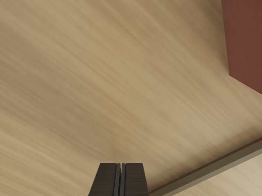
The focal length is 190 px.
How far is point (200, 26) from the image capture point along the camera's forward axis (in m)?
0.076

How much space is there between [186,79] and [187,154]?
0.044 meters

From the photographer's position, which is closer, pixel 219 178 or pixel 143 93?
pixel 143 93

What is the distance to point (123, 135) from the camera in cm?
9.6

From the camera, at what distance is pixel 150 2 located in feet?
0.234

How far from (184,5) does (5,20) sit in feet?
0.224

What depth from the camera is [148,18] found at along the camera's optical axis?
2.90 inches

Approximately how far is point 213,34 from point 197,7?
1.3 centimetres

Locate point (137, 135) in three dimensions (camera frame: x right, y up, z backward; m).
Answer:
(0.003, -0.019, -0.097)

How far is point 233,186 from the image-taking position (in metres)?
0.117

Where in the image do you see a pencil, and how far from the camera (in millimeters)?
(210,169), 102 millimeters

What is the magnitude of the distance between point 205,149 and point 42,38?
3.78 inches

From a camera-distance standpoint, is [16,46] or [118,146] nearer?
[16,46]

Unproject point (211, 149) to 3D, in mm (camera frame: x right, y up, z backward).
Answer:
(44, -29, -104)

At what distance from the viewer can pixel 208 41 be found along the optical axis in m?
0.079

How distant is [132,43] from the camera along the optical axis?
0.077 m

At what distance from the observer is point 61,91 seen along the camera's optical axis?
8.4cm
